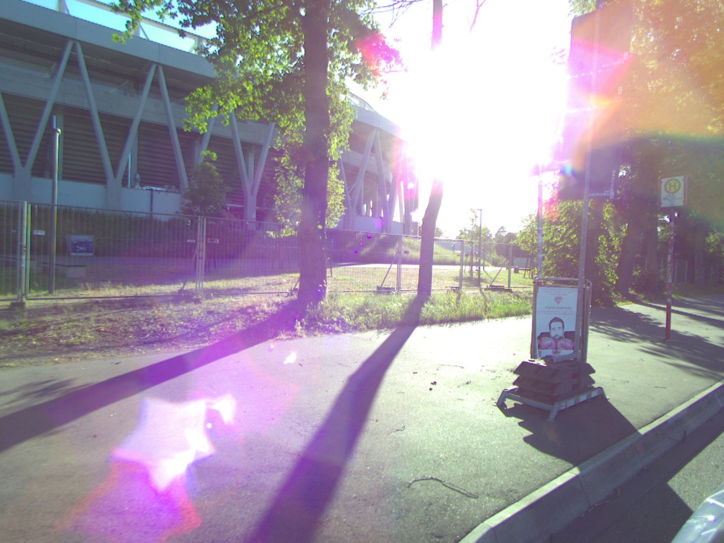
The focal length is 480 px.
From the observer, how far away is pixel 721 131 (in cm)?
1680

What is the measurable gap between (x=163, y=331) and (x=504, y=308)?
849 cm

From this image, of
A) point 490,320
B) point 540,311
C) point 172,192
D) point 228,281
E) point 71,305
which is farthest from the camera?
point 172,192

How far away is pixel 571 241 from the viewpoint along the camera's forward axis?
18057 millimetres

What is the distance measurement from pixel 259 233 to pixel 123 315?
4833cm

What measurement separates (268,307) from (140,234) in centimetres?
3923

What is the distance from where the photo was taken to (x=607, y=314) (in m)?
13.3

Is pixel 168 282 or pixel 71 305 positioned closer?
pixel 71 305

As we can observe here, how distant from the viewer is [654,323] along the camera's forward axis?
11.6 meters

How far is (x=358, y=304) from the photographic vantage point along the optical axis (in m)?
10.5

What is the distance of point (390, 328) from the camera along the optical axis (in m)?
8.98

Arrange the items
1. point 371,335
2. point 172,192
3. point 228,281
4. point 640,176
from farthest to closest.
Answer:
point 172,192 → point 640,176 → point 228,281 → point 371,335

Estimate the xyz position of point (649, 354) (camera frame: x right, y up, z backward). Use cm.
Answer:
(434, -120, -747)

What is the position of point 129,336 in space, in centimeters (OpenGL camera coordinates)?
(-337, -91, -676)

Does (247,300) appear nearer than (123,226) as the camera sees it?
Yes

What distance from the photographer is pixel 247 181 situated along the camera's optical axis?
58243 mm

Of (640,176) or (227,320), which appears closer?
(227,320)

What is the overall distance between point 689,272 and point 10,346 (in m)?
45.8

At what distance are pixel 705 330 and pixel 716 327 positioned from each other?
2.73 feet

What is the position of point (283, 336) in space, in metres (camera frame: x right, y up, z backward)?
(-1.25, -0.99, -7.54)

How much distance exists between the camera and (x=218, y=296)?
1277 cm

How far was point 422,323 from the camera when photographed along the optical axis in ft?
32.5

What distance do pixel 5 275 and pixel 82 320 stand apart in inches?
407
